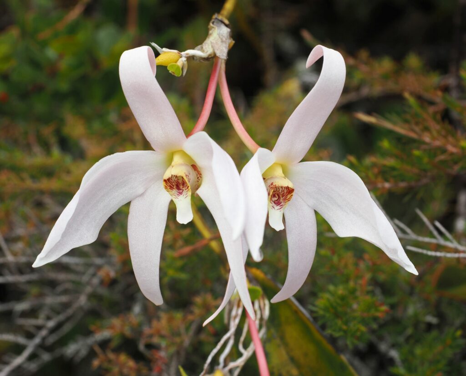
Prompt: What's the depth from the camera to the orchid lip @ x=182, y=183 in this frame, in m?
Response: 0.196 metres

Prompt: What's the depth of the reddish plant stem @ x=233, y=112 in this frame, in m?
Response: 0.198 metres

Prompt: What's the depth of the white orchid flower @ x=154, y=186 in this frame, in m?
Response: 0.204 metres

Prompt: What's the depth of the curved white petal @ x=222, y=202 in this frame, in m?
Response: 0.168 metres

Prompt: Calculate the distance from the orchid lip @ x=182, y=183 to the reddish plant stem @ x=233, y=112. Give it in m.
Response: 0.024 metres

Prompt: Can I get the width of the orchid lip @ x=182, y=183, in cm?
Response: 1.0 centimetres

